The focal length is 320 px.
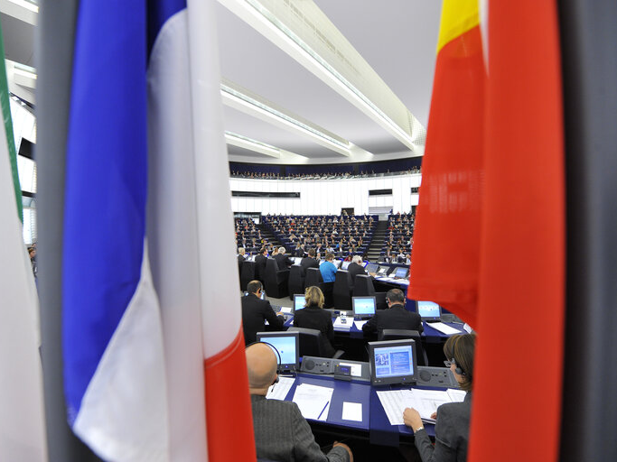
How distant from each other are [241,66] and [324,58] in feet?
7.99

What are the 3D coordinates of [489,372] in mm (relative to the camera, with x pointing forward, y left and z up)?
(351, -199, -156)

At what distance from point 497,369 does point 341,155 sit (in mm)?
24815

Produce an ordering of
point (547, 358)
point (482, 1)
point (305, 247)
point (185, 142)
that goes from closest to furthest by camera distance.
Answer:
point (547, 358) → point (482, 1) → point (185, 142) → point (305, 247)

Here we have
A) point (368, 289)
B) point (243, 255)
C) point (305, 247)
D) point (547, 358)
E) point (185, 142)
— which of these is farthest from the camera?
point (305, 247)

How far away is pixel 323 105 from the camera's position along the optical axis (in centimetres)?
1247

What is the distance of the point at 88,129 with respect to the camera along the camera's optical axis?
18.1 inches

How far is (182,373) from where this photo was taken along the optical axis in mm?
546

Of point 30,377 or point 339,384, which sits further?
point 339,384

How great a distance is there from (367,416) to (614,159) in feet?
8.19

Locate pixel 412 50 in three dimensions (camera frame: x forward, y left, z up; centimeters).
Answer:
(819, -266, 465)

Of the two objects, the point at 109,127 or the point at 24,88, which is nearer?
the point at 109,127

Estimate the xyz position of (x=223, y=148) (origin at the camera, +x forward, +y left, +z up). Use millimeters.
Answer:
(600, 161, 156)

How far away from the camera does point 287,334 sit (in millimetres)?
3053

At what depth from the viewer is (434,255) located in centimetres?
51

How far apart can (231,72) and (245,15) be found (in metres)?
3.23

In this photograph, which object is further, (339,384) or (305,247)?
(305,247)

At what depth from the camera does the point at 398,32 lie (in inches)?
288

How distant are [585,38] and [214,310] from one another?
2.05 feet

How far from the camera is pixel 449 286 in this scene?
503 mm

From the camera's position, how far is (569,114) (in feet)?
1.13

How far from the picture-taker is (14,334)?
0.56 metres

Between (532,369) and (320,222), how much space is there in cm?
1960
